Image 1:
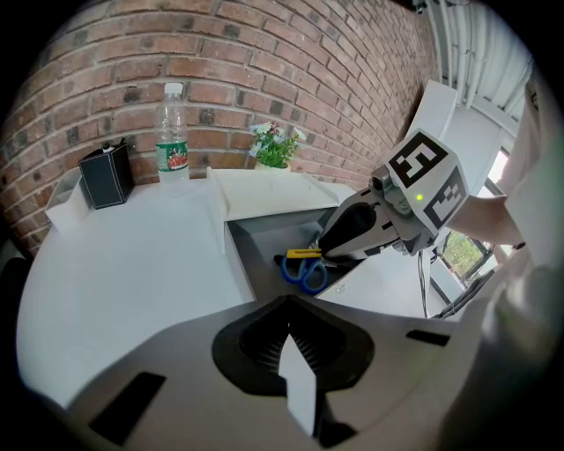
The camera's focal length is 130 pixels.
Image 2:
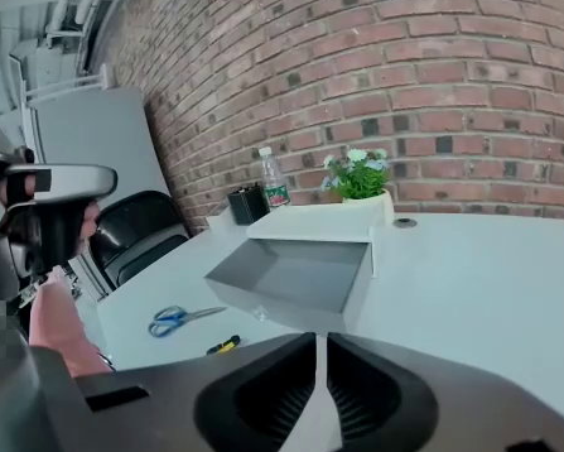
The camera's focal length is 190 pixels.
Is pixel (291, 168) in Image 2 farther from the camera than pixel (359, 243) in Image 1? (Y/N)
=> Y.
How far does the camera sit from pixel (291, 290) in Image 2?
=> 28.5 centimetres.
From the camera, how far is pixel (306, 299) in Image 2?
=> 26.0 centimetres.
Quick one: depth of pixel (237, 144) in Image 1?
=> 32.5 centimetres.
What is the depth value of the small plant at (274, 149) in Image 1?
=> 28.1 centimetres.
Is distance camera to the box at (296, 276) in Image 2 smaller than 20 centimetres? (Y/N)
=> N.
